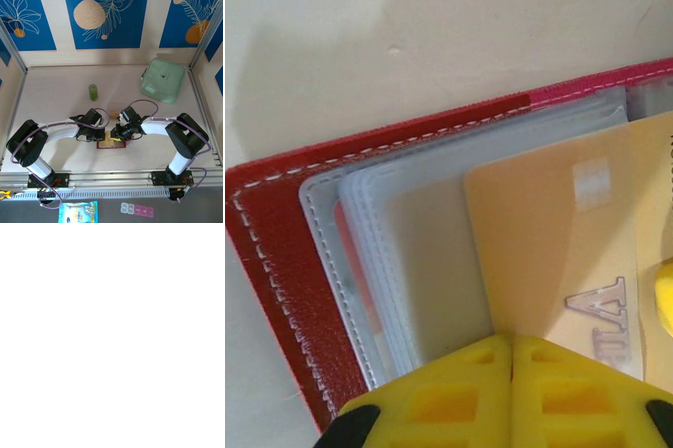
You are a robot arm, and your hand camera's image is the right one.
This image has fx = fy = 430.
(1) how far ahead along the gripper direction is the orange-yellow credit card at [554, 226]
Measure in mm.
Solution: 8
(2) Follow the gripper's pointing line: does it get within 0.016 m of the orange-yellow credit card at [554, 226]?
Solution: no
